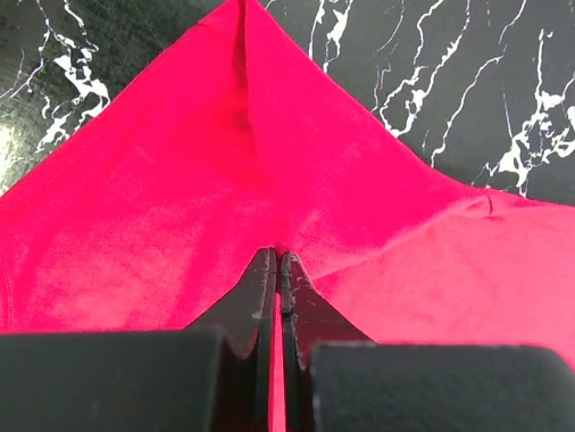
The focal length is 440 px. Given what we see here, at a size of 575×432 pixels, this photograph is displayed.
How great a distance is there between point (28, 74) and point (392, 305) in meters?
0.235

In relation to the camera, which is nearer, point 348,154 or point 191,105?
point 191,105

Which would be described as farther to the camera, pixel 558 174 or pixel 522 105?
pixel 558 174

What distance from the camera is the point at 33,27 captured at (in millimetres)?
189

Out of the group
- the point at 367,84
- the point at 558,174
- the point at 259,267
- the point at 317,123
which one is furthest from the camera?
the point at 558,174

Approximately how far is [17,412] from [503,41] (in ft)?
1.050

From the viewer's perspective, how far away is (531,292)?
326 millimetres

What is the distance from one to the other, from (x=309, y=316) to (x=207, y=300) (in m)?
0.152

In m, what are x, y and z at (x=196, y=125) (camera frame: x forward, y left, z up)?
(0.216, 0.045, 0.044)

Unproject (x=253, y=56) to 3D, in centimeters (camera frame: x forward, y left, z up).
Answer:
(21.1, 1.6, 7.7)

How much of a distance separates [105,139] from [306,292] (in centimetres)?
13.9

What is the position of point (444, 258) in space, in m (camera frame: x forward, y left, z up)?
(0.291, -0.103, -0.028)

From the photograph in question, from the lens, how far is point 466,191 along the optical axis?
0.262m

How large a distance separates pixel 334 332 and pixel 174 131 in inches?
6.20

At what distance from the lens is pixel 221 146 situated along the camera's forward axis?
224 millimetres

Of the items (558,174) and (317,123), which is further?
(558,174)

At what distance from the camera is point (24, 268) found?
0.198 metres

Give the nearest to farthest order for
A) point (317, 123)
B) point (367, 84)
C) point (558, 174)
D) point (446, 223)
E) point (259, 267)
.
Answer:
1. point (259, 267)
2. point (317, 123)
3. point (367, 84)
4. point (446, 223)
5. point (558, 174)

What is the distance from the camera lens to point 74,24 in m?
0.195

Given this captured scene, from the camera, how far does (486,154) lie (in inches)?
11.49

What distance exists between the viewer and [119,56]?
0.204 metres

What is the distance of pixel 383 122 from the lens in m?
0.260

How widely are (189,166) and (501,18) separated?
0.217 m
